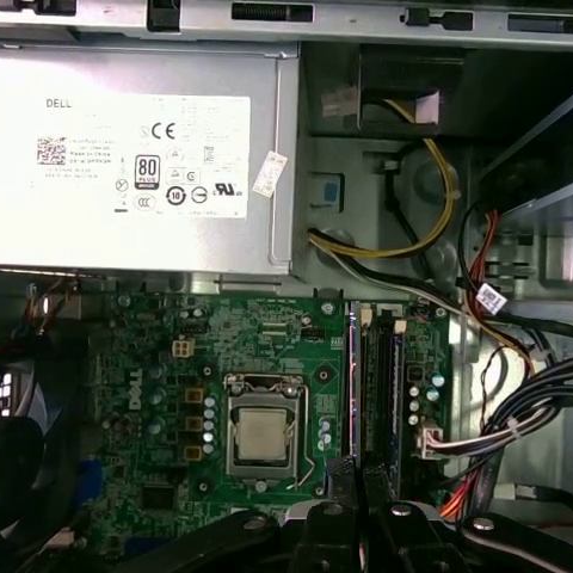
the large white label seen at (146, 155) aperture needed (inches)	1.6
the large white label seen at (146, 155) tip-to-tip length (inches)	3.0
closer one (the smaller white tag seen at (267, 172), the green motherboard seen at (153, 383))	smaller white tag
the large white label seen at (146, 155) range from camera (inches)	6.5
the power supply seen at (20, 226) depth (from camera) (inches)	6.5
